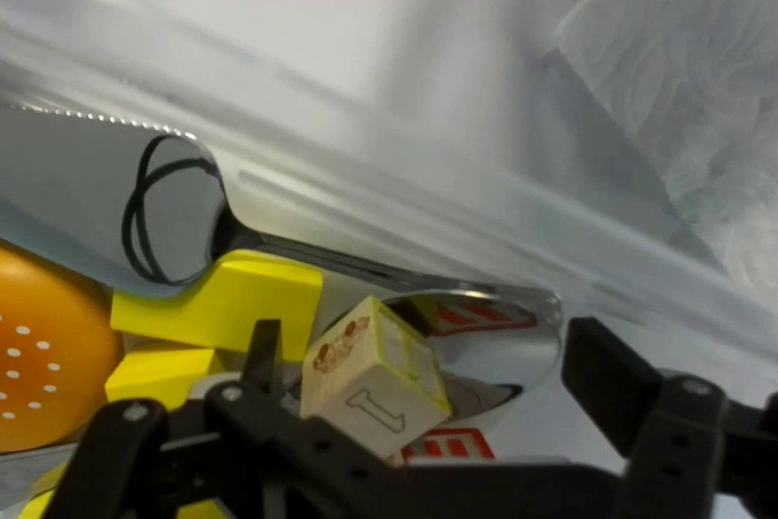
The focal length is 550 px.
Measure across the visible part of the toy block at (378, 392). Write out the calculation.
True size ≈ 4.4 cm
Edges: (321, 336), (421, 435)
Size in the image = √((421 - 321)² + (435 - 336)²) = 141 px
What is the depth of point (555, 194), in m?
0.184
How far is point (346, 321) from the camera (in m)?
0.177
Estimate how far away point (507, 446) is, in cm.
21.5
